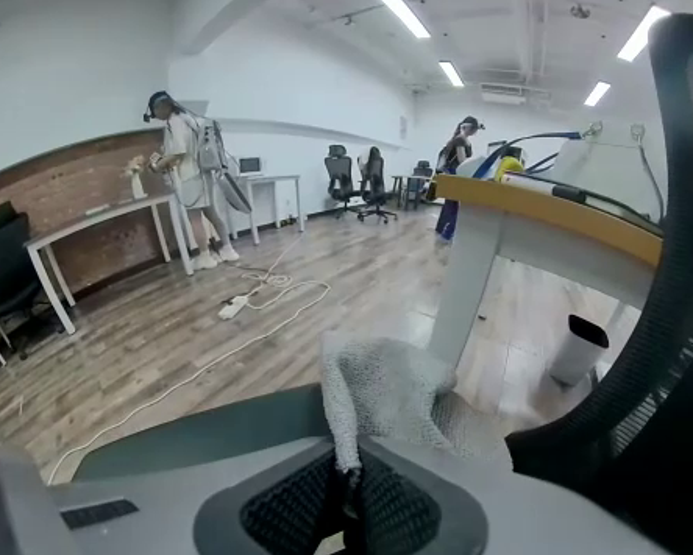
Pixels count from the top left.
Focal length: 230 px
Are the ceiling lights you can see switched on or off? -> The ceiling lights are switched on.
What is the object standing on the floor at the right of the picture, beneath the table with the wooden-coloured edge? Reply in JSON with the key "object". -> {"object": "white waste bin"}
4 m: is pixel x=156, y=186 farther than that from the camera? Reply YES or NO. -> NO
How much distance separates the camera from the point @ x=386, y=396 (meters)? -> 0.11
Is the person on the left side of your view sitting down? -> No, they're standing.
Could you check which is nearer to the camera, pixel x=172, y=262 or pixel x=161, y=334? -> pixel x=161, y=334
